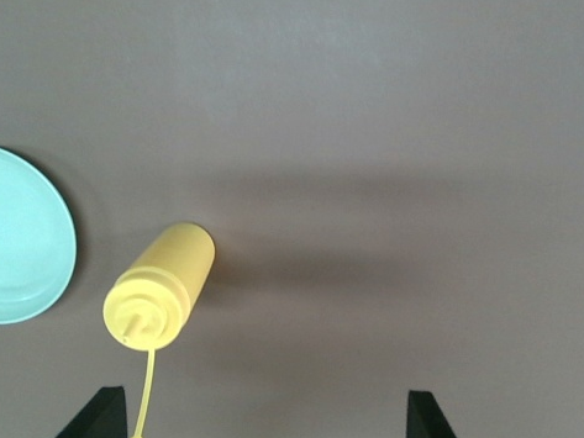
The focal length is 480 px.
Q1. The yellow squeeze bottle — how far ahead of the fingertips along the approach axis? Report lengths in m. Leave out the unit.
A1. 0.20

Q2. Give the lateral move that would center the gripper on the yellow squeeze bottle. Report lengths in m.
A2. 0.11 to the left

